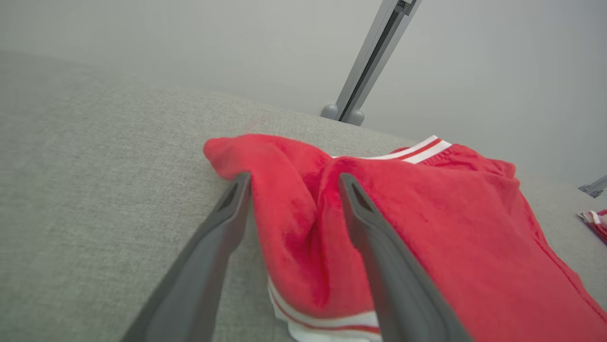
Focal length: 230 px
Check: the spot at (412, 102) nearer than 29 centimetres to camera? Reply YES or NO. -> NO
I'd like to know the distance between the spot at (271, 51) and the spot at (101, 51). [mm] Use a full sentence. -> The spot at (271, 51) and the spot at (101, 51) sit about 357 millimetres from each other.
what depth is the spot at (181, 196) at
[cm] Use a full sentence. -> The spot at (181, 196) has a depth from the camera of 15.2 centimetres.
